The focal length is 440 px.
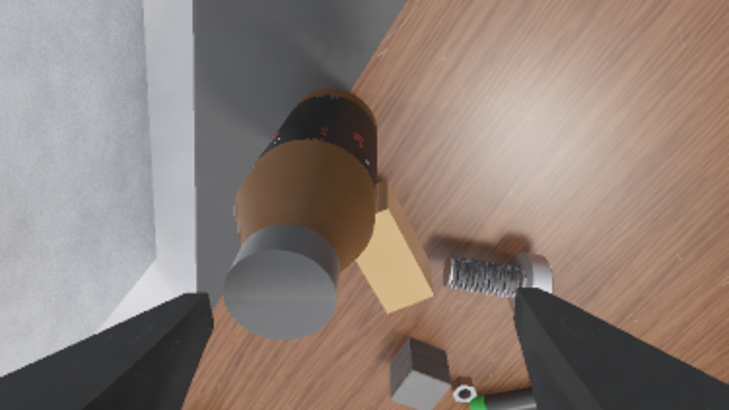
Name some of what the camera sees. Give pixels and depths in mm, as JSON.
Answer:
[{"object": "block", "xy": [395, 255], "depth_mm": 240}, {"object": "bolt", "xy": [500, 274], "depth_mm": 259}, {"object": "cube", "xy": [418, 375], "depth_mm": 290}, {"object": "bottle", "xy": [304, 216], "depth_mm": 132}, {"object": "marker", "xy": [502, 405], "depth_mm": 325}, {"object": "nut", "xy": [463, 389], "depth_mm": 337}]

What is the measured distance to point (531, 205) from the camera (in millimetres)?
263

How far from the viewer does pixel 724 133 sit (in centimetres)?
23.6

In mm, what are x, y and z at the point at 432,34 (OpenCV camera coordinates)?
(37, -89, 220)

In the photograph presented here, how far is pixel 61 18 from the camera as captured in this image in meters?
0.65

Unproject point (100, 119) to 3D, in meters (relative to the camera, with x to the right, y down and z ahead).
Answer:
(-0.449, -0.152, 0.795)

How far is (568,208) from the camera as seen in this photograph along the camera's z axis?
263 millimetres

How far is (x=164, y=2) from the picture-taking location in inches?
33.74

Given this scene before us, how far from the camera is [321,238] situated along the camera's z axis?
0.417ft

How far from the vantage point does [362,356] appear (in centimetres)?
32.5

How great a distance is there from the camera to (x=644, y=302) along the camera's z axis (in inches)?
11.58
